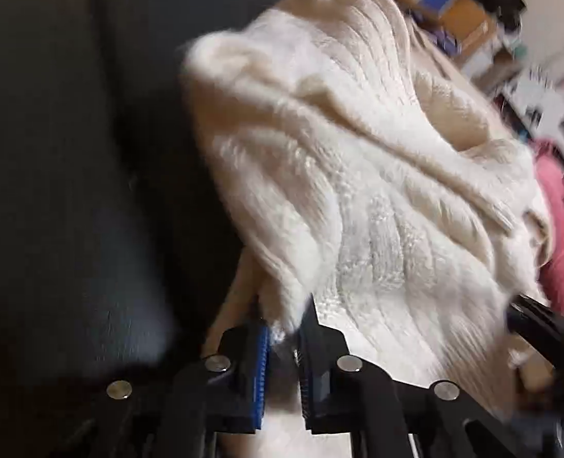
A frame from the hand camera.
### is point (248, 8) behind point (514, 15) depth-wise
Nope.

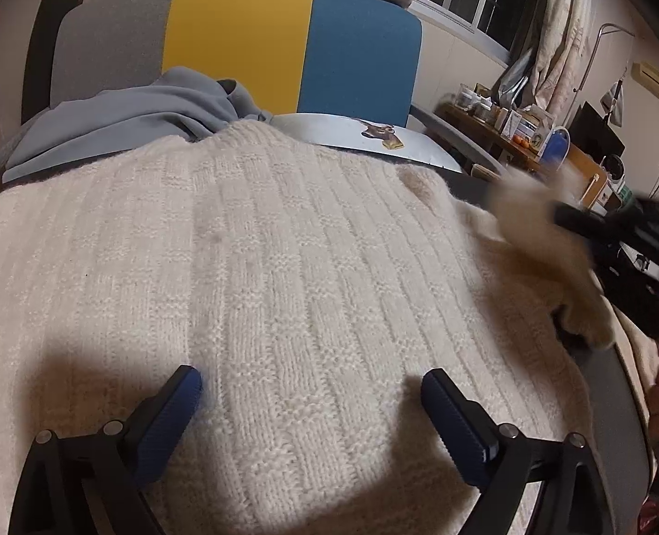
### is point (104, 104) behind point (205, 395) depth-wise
Yep.

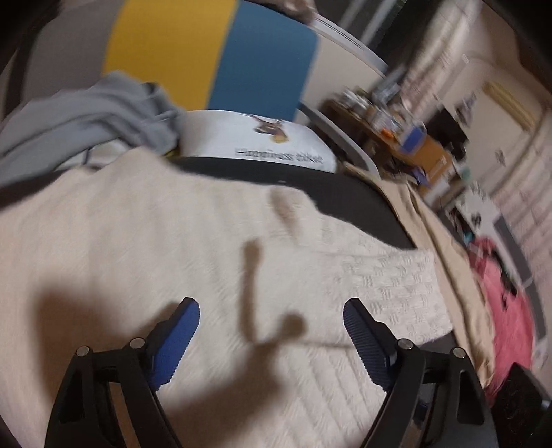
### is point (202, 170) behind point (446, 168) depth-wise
Nope.

